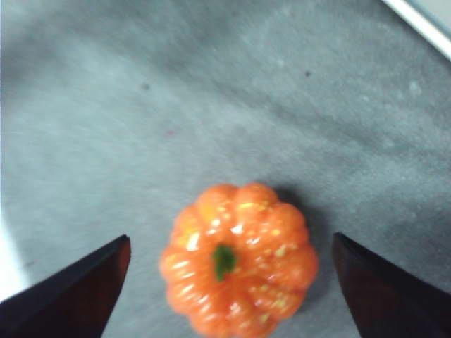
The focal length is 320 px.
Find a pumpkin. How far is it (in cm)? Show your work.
Position in the image: (239, 259)
Endpoints: (186, 317), (292, 204)
Apparent size = √((292 − 186)² + (317 − 204)²) = 155 px
True size ≈ 7.7 cm
Depth = focal length × true size ÷ apparent size = 320 × 7.7 ÷ 155 = 15.9 cm
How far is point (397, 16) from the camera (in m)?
0.22
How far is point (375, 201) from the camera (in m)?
0.20
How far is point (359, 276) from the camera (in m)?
0.10
